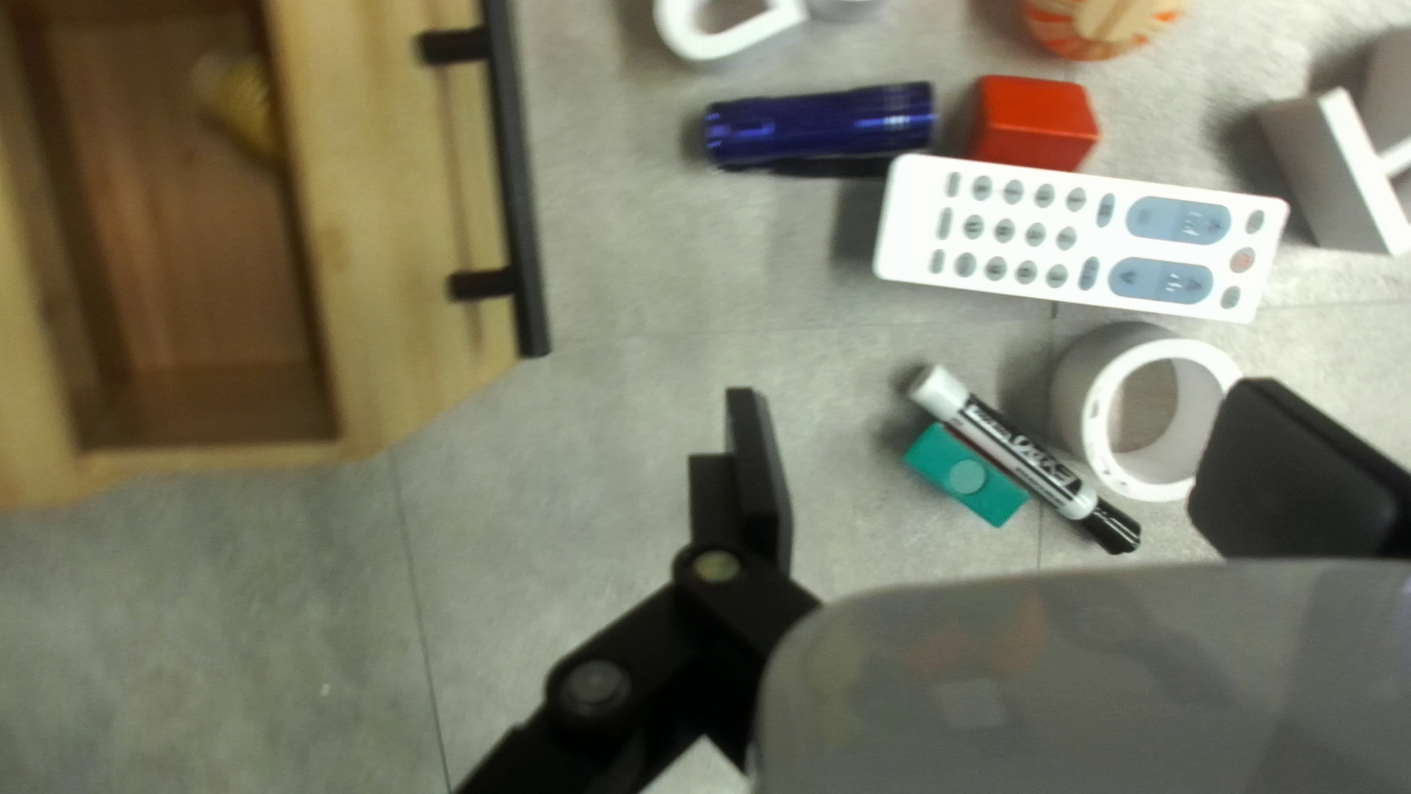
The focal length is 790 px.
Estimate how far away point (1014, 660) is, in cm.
7.3
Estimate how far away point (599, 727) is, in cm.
9.1
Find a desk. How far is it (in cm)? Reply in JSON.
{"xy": [587, 542], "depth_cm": 39.1}
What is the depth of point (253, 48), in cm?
32.5
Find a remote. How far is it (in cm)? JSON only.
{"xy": [1079, 264], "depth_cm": 30.9}
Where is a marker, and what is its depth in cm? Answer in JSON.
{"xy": [1029, 450], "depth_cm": 34.3}
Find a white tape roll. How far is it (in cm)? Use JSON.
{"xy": [1085, 420], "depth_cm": 31.7}
